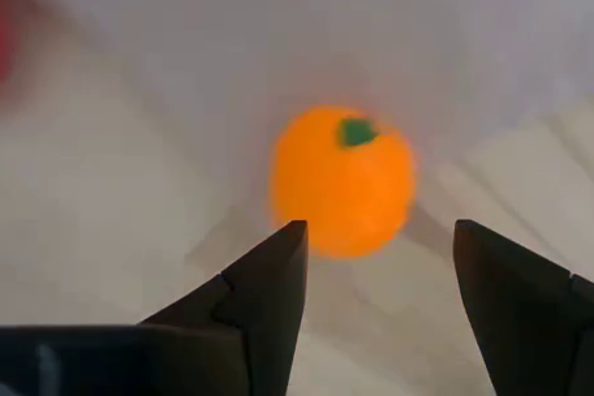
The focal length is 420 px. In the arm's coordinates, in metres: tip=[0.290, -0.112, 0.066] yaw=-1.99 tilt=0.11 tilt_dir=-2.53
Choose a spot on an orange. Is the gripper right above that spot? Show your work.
Orange: pixel (343, 162)
Going straight down, the gripper lands at: (369, 179)
Error right in the image ≈ -0.008 m
Error up in the image ≈ 0.005 m
Image right, in the arm's axes = (cos(yaw), sin(yaw)) = (cos(-1.99), sin(-1.99)) = (-0.407, -0.913)
Image up, in the arm's axes = (-sin(yaw), cos(yaw)) = (0.913, -0.407)
Move = error right * image right + error up * image up = -0.008 * (-0.407, -0.913) + 0.005 * (0.913, -0.407) = (0.008, 0.005) m
Goal = tip + move = (0.290, -0.112) + (0.008, 0.005) = (0.298, -0.107) m
Length of the move = sqrt(0.008^2 + 0.005^2) = 0.009 m
Lined up (within 0.02 m)? 0.009 < 0.02, so yes
